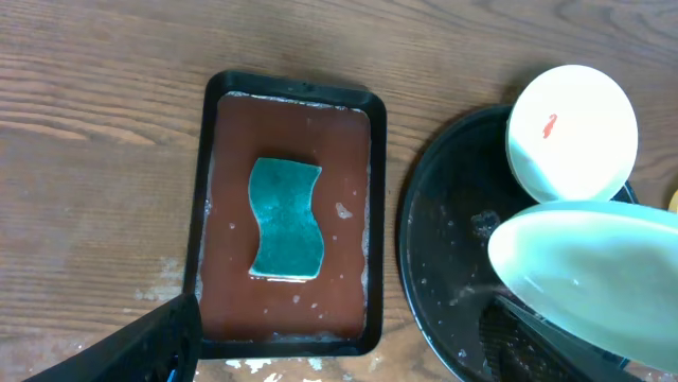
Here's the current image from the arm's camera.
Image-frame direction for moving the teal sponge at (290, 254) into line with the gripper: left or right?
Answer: Right
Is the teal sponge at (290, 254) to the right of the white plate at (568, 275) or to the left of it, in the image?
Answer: Left
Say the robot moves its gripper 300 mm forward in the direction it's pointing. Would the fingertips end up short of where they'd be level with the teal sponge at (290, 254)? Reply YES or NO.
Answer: NO
